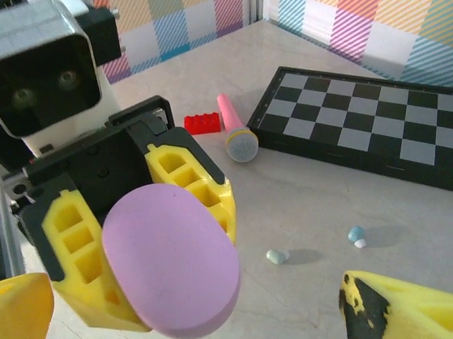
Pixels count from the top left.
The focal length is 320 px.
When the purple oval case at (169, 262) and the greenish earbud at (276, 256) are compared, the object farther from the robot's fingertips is the greenish earbud.
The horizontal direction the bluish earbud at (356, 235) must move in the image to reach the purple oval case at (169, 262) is left.
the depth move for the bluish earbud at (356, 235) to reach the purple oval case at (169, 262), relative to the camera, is closer
